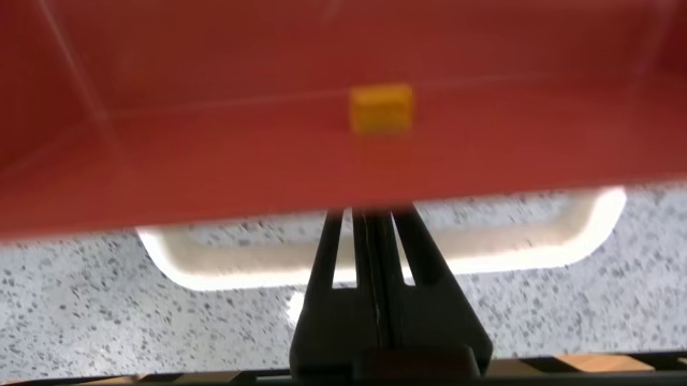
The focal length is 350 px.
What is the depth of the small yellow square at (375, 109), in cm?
8.0
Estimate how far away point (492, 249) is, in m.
0.116
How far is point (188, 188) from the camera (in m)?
0.072
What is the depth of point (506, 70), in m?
0.114
